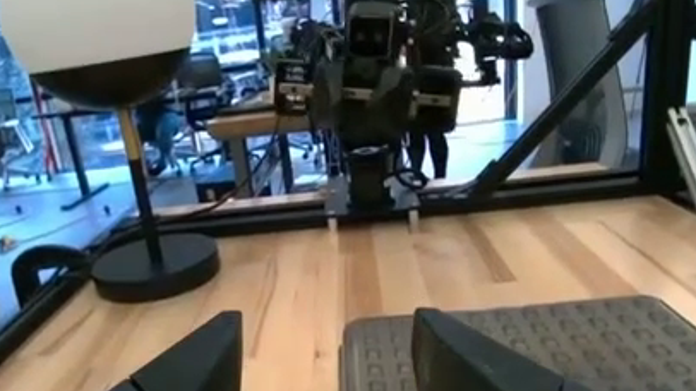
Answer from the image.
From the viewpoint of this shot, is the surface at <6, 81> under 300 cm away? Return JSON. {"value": false}
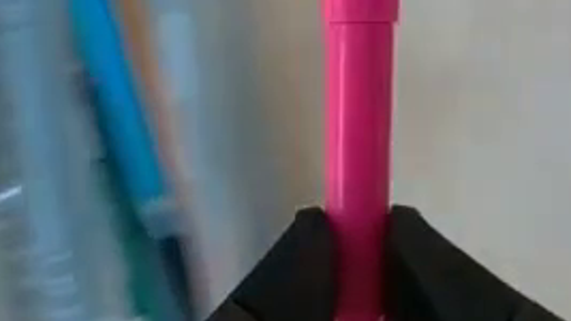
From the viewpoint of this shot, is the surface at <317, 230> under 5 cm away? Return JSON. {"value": false}
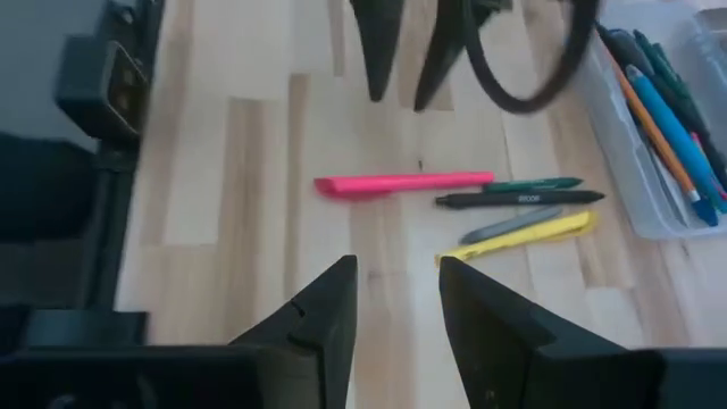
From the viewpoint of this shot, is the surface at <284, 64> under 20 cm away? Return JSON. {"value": false}
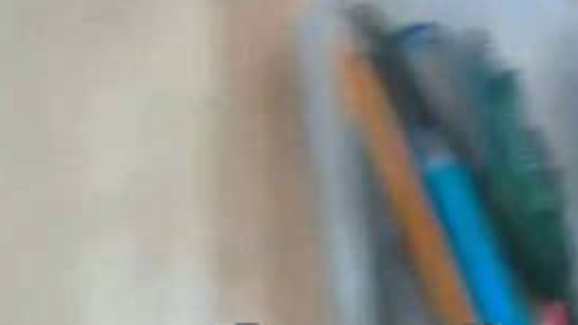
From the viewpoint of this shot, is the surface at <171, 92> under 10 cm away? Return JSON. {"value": false}
